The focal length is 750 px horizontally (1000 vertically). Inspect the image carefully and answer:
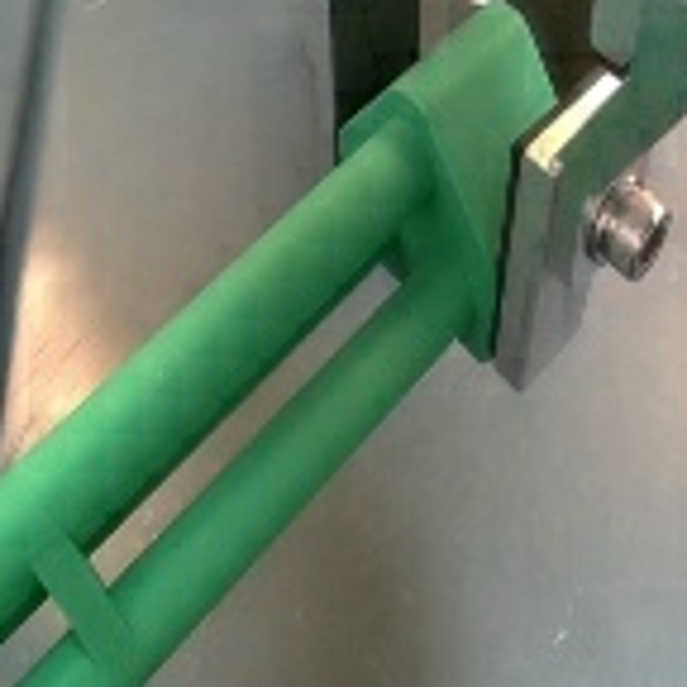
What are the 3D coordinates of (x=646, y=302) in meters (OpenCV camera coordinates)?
(0.109, -0.011, 0.263)

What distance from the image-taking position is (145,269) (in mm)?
277

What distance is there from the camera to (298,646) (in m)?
0.208

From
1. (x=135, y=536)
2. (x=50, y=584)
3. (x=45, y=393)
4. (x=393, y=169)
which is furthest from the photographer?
(x=45, y=393)

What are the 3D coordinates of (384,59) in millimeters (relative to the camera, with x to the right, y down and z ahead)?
(8, -41, 148)

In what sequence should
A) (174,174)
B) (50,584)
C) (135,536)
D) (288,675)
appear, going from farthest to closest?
1. (174,174)
2. (135,536)
3. (288,675)
4. (50,584)

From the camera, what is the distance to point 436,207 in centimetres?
13.3

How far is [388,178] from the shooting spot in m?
0.128

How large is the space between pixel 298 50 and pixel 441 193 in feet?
0.731

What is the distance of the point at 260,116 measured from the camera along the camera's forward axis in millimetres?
316

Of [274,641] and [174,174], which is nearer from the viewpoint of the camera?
[274,641]

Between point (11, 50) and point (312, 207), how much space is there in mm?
244

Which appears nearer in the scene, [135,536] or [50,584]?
[50,584]

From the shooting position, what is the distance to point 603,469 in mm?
231

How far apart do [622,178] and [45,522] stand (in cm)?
9.5

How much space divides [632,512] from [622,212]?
0.425 ft

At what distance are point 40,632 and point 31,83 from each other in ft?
0.621

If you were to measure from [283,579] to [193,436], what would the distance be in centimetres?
11.1

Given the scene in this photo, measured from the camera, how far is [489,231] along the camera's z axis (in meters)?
0.130

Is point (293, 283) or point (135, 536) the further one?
point (135, 536)

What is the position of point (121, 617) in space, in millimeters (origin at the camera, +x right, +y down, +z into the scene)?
(-33, 30, 111)

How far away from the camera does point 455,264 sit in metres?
0.137

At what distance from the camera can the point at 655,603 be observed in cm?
20.9
